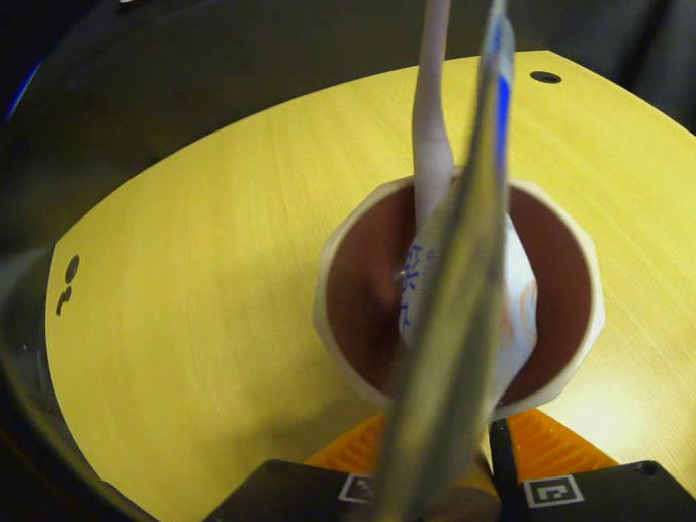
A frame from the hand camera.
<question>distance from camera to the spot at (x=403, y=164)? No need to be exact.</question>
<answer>Looks like 31 cm.</answer>
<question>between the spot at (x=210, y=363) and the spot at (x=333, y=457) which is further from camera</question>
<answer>It's the spot at (x=210, y=363).</answer>
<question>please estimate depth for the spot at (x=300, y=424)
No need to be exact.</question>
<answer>Close to 20 cm.</answer>
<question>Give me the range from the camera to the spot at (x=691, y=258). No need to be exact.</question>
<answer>Roughly 17 cm.</answer>
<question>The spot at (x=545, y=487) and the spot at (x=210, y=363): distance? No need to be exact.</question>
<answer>Around 26 cm.</answer>
